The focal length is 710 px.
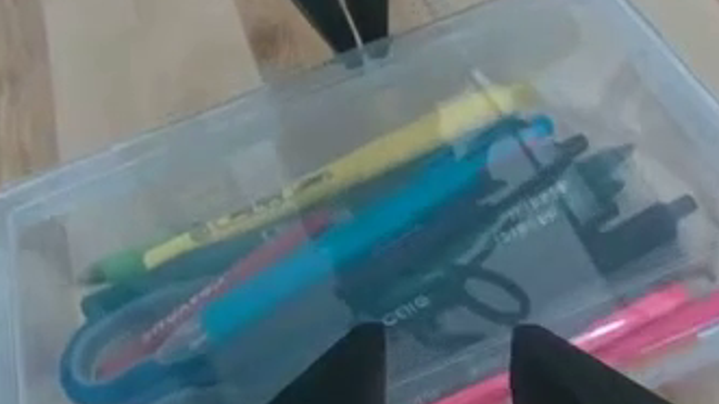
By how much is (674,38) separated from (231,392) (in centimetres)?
20.4

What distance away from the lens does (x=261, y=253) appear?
22.4 cm

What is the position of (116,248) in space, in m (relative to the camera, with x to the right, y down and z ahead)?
(-0.084, 0.016, 0.246)

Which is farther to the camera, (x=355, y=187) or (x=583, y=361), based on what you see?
(x=355, y=187)

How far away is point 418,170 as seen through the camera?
225mm

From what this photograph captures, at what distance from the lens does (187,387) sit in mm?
210

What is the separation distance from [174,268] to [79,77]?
0.425 ft

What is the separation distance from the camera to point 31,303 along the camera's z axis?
0.24 meters

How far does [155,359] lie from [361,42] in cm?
11.7

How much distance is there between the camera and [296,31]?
0.30m

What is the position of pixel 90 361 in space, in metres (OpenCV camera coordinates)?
(-0.084, 0.050, 0.221)

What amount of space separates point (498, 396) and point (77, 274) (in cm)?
14.7

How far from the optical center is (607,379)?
0.08 meters

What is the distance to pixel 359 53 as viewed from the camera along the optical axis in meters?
0.22

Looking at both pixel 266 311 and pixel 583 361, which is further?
pixel 266 311

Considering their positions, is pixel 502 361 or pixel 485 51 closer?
pixel 502 361

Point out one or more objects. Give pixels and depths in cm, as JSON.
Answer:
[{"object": "pink marker", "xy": [635, 320], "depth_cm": 19.5}]

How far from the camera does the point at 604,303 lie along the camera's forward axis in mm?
201
